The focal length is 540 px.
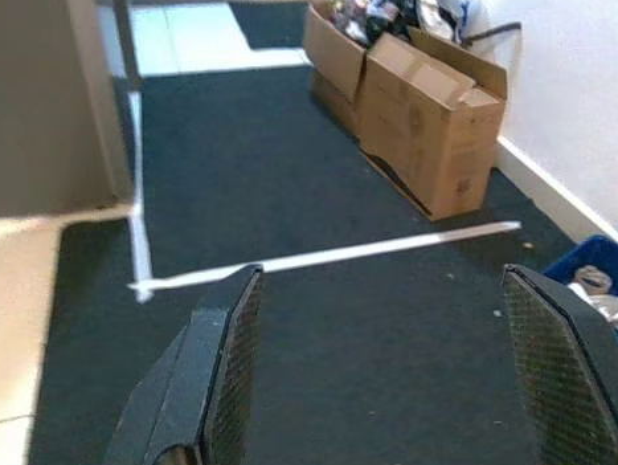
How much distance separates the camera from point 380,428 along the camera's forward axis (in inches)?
37.03

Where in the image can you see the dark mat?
(339, 341)

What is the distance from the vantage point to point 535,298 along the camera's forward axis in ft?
0.31

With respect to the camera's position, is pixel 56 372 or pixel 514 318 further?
pixel 56 372

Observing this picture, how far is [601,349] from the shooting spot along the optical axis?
0.08 m

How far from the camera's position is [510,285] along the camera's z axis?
0.373 feet

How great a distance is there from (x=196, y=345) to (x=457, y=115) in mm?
1229

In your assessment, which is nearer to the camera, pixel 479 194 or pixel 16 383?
pixel 16 383

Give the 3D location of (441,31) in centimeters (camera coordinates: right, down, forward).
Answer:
(37.0, -56.0, 147.2)

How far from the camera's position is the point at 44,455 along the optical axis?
2.985ft

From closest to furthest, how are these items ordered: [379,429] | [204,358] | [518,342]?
[204,358] → [518,342] → [379,429]

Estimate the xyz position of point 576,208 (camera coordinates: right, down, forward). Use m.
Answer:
(0.671, -0.059, 1.327)

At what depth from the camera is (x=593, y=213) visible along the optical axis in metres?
1.29

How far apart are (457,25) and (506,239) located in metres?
0.64

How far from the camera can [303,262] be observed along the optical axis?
1.26 metres

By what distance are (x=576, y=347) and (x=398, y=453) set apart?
2.981ft

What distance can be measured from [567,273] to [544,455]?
1236 millimetres

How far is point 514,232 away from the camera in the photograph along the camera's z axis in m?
1.37
